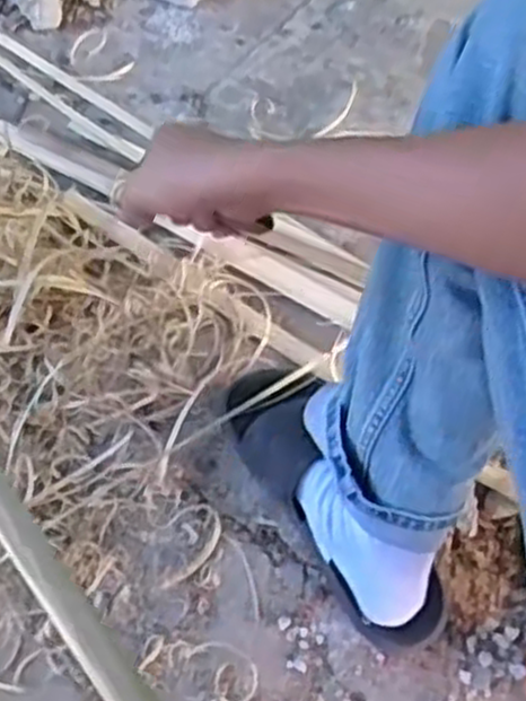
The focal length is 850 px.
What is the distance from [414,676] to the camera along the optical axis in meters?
0.747

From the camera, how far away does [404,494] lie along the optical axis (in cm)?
64.3

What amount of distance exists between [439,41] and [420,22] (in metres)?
0.047

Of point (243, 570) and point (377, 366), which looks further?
point (243, 570)

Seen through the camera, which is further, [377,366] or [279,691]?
[279,691]

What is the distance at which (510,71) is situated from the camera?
1.563 feet

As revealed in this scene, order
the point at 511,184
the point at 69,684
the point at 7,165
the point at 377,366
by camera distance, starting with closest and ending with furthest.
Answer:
the point at 511,184, the point at 377,366, the point at 69,684, the point at 7,165

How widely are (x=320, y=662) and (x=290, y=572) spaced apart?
0.077 m

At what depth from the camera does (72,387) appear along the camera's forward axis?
2.734ft

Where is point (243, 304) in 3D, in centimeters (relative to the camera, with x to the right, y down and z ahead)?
(-2.3, -5.0, 89.7)

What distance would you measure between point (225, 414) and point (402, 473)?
22.8cm

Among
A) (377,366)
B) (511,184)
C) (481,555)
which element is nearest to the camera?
(511,184)

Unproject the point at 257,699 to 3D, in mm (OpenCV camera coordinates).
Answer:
(-6, 292, 737)

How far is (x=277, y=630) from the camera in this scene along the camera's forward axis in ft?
2.498

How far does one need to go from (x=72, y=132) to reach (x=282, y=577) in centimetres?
59.0

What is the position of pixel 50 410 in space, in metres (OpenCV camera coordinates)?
(-0.212, 0.058, 0.834)

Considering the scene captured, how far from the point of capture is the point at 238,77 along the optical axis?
3.657 ft

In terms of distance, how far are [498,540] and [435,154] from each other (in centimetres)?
47.6

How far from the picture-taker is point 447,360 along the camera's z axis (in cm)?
58.0

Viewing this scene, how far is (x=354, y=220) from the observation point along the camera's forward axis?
48.5cm

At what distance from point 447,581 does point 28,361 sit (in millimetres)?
453

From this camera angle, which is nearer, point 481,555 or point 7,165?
point 481,555

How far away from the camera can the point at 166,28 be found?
1.164 m
